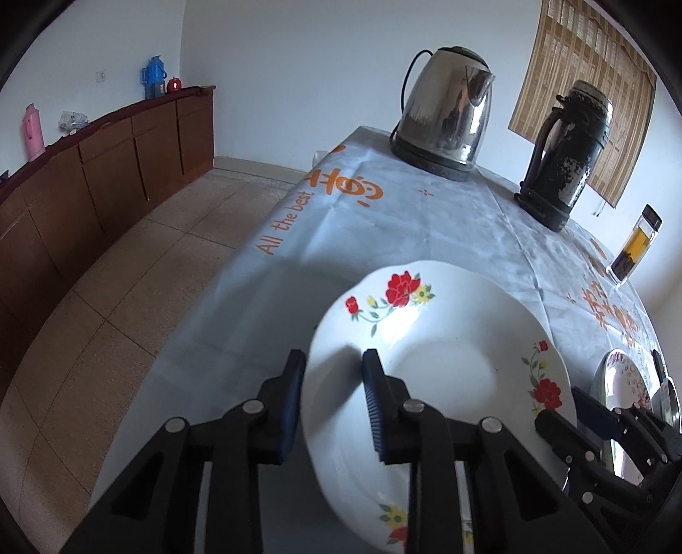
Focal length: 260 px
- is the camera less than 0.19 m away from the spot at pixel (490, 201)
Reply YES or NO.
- NO
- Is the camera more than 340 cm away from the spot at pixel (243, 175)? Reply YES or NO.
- NO
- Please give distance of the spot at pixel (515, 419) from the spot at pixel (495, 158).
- 181.6 cm
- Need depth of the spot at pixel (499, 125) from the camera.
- 115.7 cm
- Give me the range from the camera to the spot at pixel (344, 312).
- 13.7 cm
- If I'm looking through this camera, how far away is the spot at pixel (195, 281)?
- 116.6 cm
